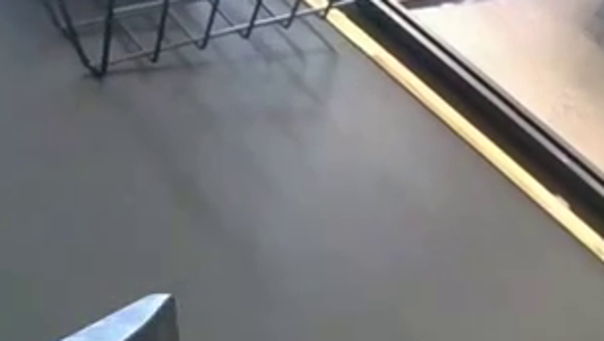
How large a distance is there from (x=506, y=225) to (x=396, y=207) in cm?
6.1

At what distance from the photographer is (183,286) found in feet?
0.741

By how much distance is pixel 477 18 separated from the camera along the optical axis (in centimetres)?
239.3

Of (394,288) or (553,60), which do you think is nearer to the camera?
(394,288)

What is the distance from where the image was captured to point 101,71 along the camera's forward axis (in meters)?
0.288

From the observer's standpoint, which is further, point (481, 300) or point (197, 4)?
point (197, 4)

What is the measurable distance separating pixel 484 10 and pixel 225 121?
236.9cm

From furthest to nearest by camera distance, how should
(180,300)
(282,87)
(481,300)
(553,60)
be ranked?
(553,60)
(282,87)
(481,300)
(180,300)

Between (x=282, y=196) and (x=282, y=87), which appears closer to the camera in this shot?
(x=282, y=196)

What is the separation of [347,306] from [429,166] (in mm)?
105

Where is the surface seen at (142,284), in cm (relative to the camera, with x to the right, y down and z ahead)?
(-5.4, 3.9, 22.1)

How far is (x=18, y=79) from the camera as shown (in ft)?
0.895

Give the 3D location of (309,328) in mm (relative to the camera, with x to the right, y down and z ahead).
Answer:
(3, 57, 229)

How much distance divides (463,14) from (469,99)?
84.70 inches

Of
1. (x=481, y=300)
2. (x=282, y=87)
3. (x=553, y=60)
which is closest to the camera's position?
(x=481, y=300)

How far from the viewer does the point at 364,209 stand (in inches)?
11.11

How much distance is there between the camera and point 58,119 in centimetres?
26.4

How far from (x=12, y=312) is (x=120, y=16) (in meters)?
0.169

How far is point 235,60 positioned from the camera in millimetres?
329

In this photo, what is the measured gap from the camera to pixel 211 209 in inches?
10.01

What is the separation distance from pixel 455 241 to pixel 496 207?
41 mm

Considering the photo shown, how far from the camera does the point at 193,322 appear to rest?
217 millimetres

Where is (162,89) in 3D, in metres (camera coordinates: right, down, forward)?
(-0.062, -0.035, 0.296)
